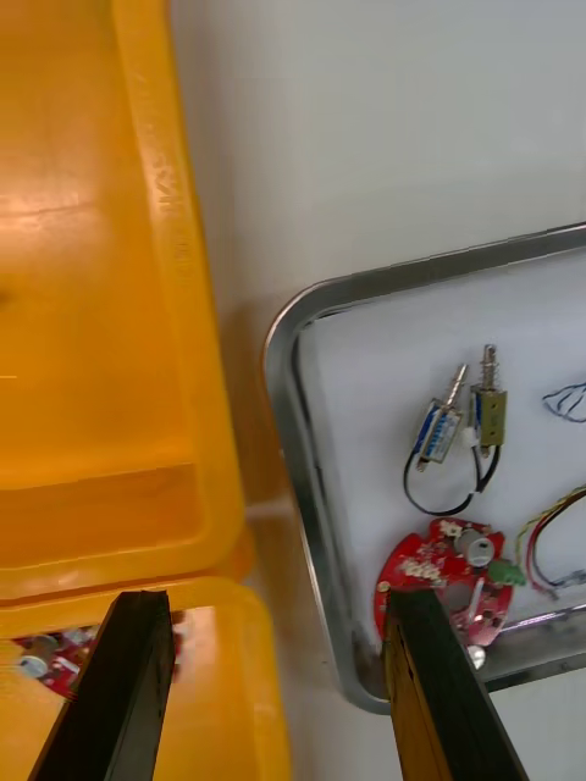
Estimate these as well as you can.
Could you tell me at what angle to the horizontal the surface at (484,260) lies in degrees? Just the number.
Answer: 3
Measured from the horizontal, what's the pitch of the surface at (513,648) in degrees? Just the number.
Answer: 74
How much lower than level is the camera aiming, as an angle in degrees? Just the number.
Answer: 74
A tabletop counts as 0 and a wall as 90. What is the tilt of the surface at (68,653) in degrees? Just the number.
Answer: 10
